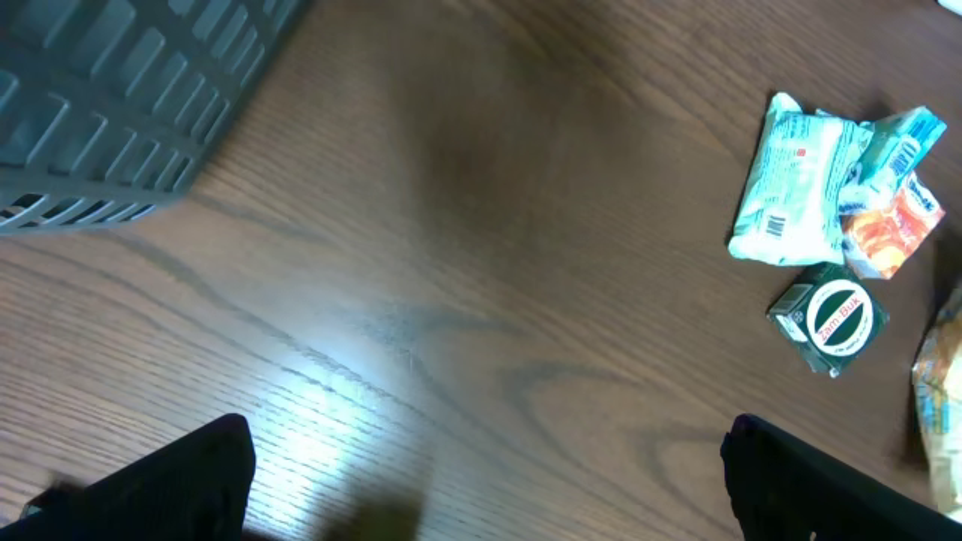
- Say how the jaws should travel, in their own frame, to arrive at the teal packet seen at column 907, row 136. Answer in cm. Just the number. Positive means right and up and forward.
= [+28.8, +1.0, +26.8]
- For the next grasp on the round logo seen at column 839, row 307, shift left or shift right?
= right
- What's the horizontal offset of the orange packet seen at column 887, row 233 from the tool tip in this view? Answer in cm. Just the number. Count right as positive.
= +29.3
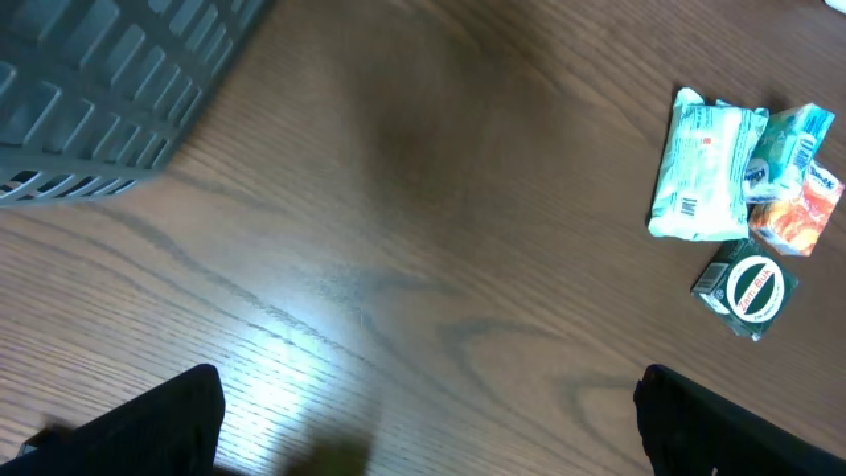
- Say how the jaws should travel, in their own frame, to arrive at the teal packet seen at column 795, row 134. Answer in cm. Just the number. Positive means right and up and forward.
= [+28.6, +0.0, +26.3]
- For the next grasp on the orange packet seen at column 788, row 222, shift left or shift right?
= right
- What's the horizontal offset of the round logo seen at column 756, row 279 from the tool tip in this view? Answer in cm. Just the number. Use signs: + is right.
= +27.7
